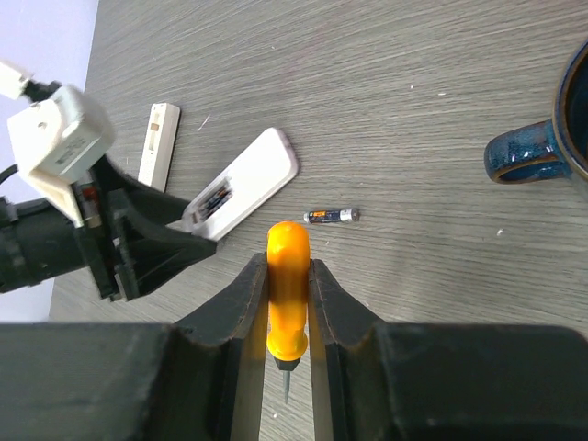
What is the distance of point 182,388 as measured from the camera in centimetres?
4.0

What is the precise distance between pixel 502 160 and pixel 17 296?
846 mm

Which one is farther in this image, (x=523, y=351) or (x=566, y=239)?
(x=566, y=239)

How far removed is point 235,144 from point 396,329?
1.096 feet

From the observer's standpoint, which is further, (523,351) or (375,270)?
(375,270)

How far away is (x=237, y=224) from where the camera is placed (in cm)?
33.4

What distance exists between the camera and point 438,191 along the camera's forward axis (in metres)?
0.215

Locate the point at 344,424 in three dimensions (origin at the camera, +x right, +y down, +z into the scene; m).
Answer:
(0.008, 0.032, 0.056)

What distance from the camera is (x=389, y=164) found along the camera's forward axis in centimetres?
23.9

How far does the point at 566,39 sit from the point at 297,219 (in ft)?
0.640

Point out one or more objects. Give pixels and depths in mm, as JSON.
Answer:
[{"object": "orange-handled screwdriver", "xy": [288, 277], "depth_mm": 130}, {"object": "white cover", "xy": [253, 175], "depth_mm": 299}, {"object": "loose dark battery", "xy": [331, 215], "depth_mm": 254}]

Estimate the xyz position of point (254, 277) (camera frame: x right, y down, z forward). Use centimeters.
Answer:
(-1.3, 1.8, 11.4)

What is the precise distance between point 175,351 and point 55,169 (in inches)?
8.11

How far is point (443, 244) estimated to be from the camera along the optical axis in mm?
210

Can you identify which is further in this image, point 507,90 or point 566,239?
point 507,90

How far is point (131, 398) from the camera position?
0.097ft

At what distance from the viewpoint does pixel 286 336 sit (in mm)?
150

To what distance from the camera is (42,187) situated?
7.81 inches
